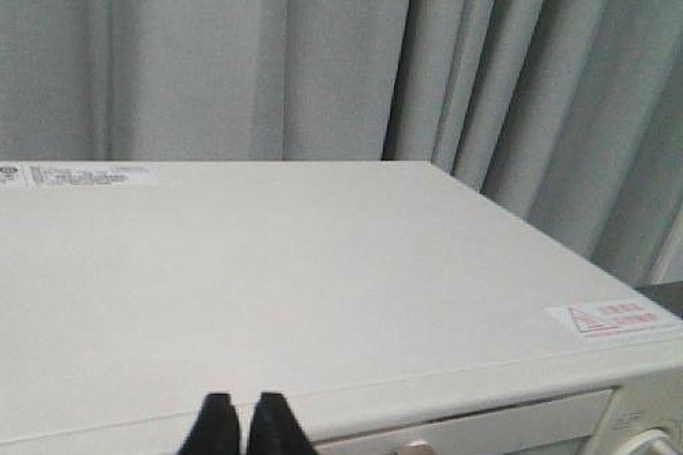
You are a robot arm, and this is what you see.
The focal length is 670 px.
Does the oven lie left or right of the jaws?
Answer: left
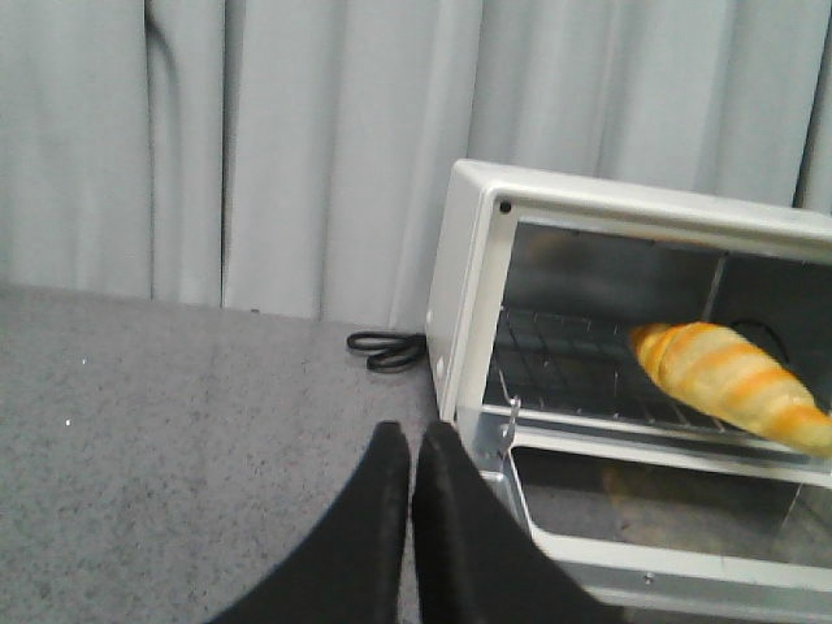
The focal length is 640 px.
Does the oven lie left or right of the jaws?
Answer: right
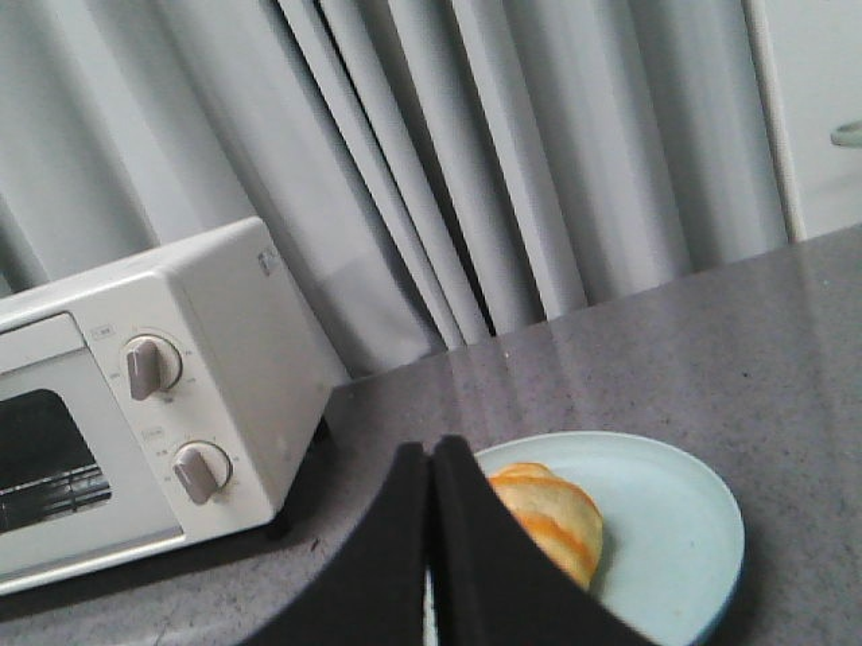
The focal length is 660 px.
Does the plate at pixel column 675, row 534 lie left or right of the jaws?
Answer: right
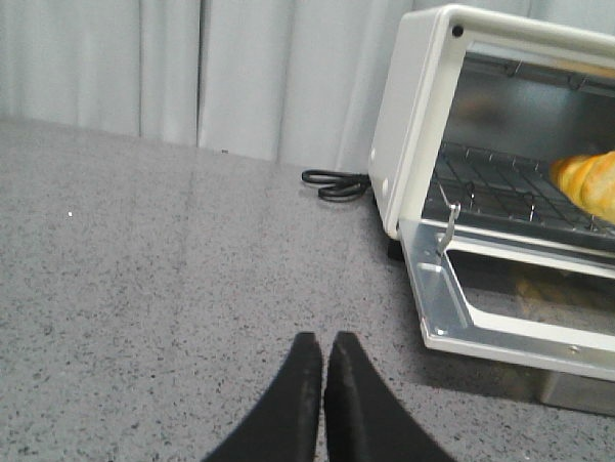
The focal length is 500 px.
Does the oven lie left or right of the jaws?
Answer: right
